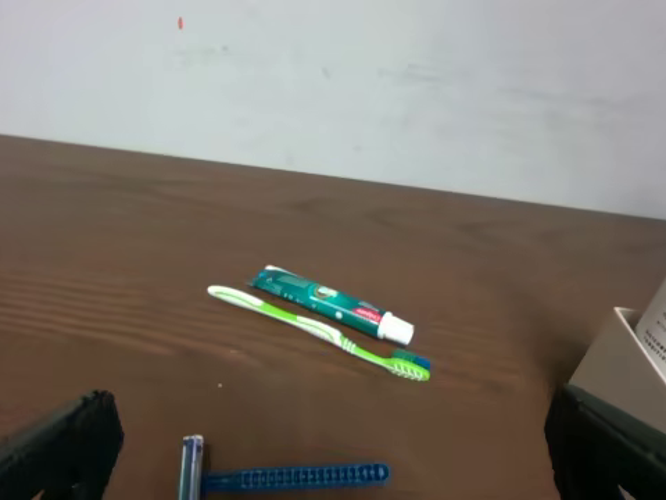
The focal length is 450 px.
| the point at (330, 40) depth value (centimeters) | 53 |
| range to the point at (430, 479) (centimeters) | 26 |
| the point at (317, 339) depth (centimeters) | 35 |
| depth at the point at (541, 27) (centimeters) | 51 |
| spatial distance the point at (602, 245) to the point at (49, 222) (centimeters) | 61 |
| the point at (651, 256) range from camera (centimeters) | 54 |
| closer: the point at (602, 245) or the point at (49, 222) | point at (49, 222) |
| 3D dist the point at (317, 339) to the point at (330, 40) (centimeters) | 36 |
